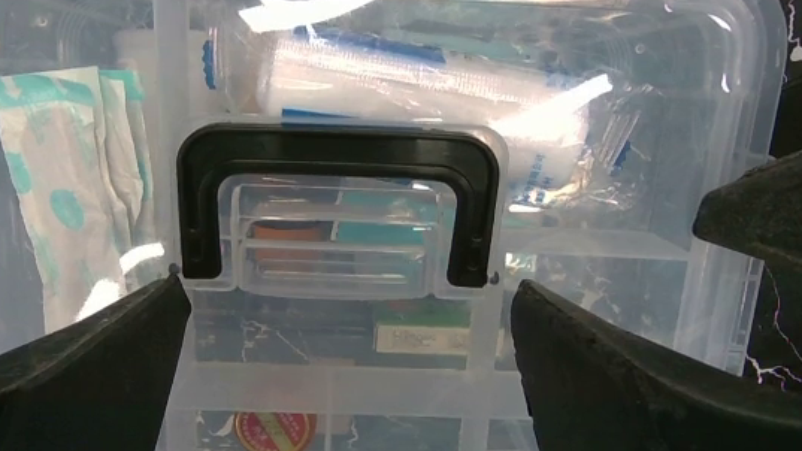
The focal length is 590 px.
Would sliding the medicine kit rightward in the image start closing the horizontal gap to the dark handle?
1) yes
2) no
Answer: 2) no
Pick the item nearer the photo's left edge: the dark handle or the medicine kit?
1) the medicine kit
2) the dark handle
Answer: 2) the dark handle
